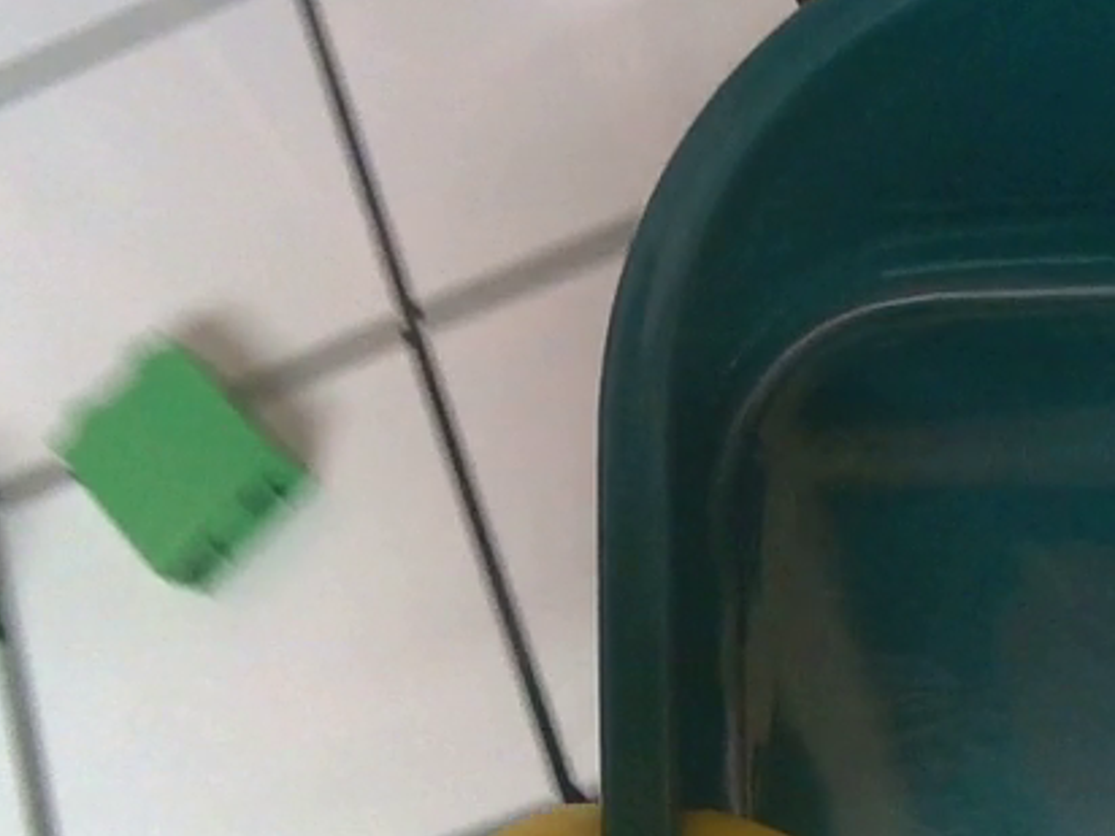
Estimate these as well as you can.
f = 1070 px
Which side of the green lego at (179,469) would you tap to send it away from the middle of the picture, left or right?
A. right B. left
A
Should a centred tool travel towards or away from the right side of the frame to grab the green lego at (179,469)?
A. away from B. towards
A
